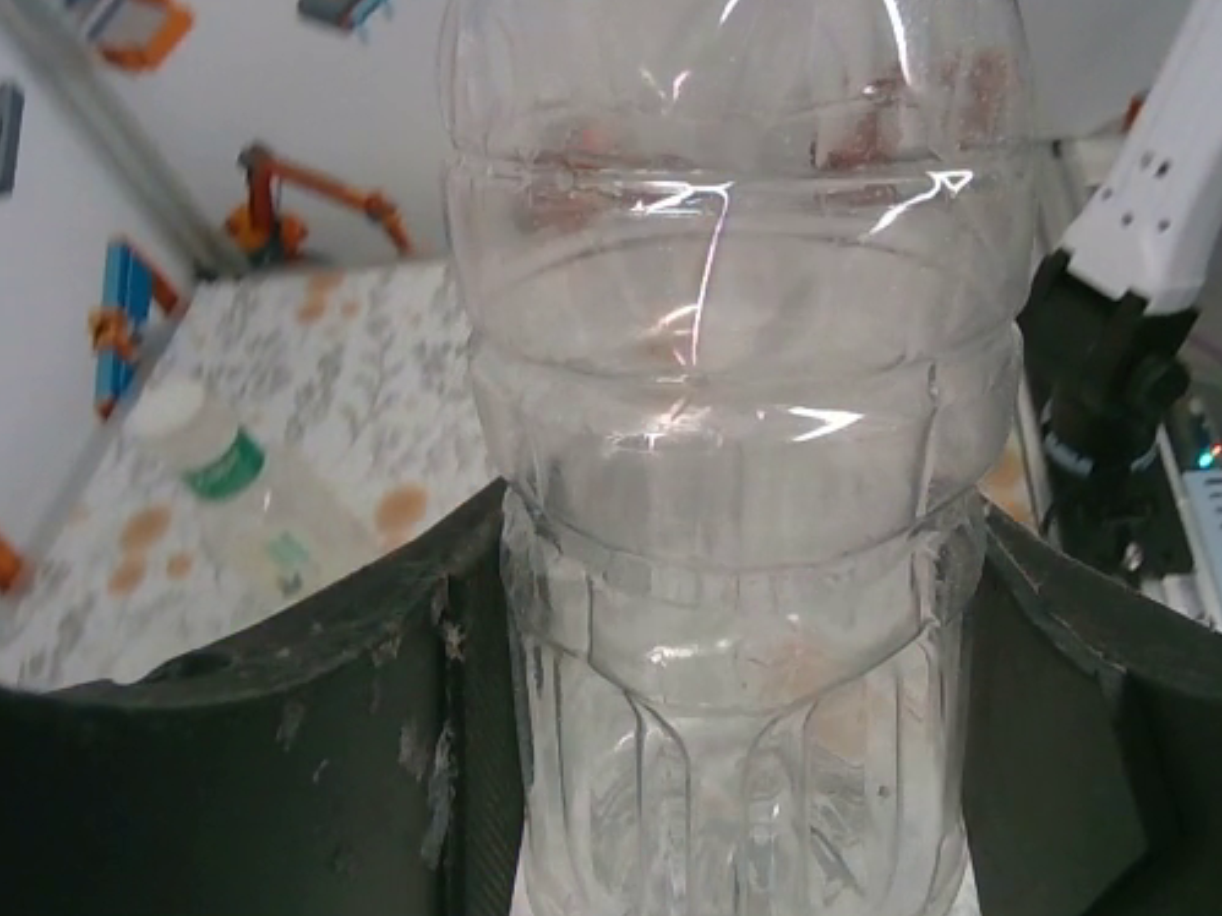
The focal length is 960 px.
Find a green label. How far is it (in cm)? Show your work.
Pixel: (226, 476)
Edges: (197, 494), (258, 446)
Apparent size = √((258 − 197)² + (494 − 446)²) = 78 px
Physical size ≈ 3.8 cm
Distance from the camera = focal length × physical size / apparent size = 960 × 3.8 / 78 = 46.8 cm
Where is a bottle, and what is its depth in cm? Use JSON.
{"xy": [275, 522], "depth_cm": 52.5}
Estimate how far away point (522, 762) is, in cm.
11.7
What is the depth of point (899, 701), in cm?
10.8
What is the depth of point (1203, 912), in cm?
6.3
